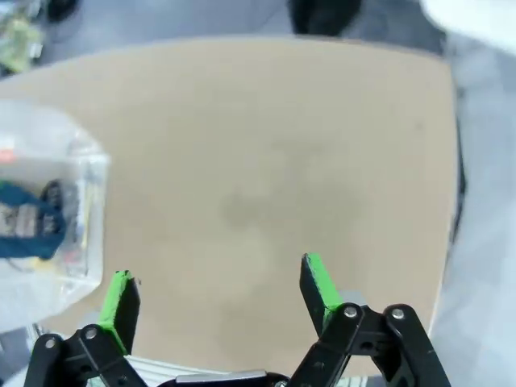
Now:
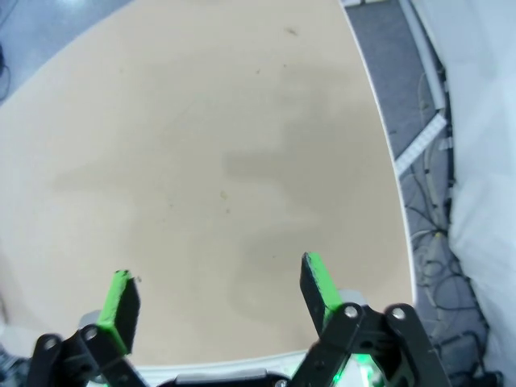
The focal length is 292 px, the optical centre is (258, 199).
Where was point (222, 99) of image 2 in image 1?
[357, 144]
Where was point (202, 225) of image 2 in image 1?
[294, 240]
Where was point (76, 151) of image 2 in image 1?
[185, 120]
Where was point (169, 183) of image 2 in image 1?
[279, 192]
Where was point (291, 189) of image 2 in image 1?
[381, 236]
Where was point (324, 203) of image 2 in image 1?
[400, 256]
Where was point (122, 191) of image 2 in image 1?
[222, 179]
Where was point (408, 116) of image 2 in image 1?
hidden
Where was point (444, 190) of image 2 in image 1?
hidden
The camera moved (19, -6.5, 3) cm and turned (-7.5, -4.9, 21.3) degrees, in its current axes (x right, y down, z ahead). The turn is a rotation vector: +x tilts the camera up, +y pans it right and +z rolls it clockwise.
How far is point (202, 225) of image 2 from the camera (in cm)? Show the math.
Match in image 1: (294, 240)
Lens distortion: small
Without the rotation = (294, 240) rotated by (7.5, 4.9, -21.3) degrees = (324, 182)
Disparity in x = 324 - 202 = 122 px
Pixels from centre = 324 - 258 = 66 px
Depth = (focal length * move right - pixels from centre * move ahead) / disparity = (292 * 19 - 66 * 3) / 122 = (5548 - 198) / 122 = 5350 / 122 = 43.9 cm
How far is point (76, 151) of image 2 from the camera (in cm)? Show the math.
Match in image 1: (185, 120)
Lens distortion: too large to triangulate
Estimated depth ≈ 45.8 cm
